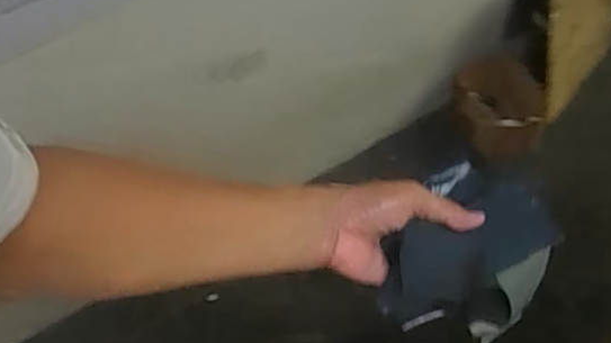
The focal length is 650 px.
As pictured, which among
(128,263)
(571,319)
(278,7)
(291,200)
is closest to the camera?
(128,263)

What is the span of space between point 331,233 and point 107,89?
1622mm

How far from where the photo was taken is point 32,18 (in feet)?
4.81

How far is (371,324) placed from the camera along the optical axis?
88.24 inches

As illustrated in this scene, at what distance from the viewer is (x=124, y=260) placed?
418 mm

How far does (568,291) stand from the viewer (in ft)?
7.46

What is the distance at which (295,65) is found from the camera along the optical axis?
2074mm

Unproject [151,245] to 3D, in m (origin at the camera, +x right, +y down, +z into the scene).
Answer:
(-0.099, 0.048, 0.426)

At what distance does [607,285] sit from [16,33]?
204.5cm

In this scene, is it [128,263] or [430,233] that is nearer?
[128,263]

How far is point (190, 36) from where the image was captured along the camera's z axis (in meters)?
1.95

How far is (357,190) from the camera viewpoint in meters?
0.53

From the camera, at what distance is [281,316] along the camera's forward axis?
7.634ft

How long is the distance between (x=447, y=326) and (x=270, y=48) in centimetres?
105.3

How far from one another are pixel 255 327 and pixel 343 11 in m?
1.13

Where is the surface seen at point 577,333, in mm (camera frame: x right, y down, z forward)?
(927, 552, 2166)

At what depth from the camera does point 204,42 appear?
1969mm

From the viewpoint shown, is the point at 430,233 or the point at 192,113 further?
the point at 192,113

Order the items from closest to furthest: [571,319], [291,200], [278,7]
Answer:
1. [291,200]
2. [278,7]
3. [571,319]

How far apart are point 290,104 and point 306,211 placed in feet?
5.41

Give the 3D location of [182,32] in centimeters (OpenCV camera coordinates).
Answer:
(-35.6, -40.6, 193.5)

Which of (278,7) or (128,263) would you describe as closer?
(128,263)

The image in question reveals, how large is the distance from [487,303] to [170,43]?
1.61 meters
